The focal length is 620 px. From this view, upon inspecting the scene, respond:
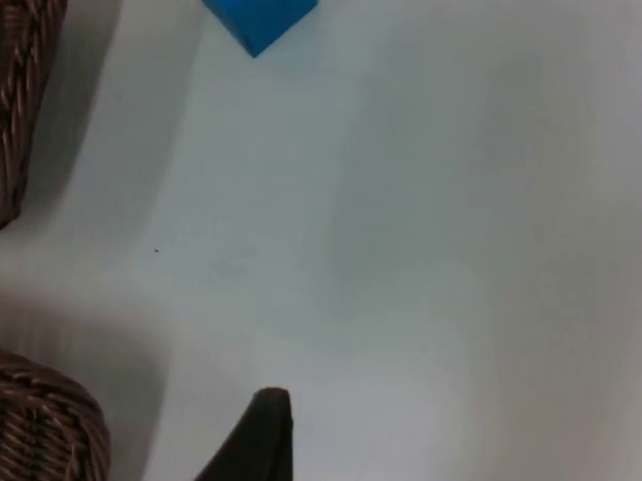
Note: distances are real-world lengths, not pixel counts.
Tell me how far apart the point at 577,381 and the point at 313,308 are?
0.444ft

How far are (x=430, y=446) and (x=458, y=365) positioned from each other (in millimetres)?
42

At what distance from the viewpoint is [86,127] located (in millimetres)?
364

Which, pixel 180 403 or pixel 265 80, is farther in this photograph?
pixel 265 80

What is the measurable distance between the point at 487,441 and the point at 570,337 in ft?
0.216

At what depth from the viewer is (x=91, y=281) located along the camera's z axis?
1.142 ft

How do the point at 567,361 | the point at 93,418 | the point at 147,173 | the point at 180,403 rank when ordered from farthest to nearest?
the point at 147,173, the point at 180,403, the point at 567,361, the point at 93,418

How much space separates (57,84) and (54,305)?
129mm

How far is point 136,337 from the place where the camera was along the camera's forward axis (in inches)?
13.37

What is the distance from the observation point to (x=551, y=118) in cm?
33.2

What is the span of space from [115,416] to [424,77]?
247mm

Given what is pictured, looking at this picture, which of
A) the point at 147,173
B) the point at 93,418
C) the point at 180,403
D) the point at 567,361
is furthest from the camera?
the point at 147,173

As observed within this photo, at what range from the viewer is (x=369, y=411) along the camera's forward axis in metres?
0.317

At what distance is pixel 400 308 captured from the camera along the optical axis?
324 mm

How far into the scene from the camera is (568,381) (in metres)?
0.307

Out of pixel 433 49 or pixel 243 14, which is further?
pixel 433 49

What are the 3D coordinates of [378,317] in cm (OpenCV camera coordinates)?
(3.0, 4.0, 32.5)

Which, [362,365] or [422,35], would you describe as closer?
[362,365]

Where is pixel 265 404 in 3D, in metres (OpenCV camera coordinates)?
(-0.009, 0.028, 0.106)

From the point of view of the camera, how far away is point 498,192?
328mm

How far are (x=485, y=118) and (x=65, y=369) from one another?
0.864 feet

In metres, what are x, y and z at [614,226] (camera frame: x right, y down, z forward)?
(0.147, -0.007, 0.318)

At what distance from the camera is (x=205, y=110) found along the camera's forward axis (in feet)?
1.172
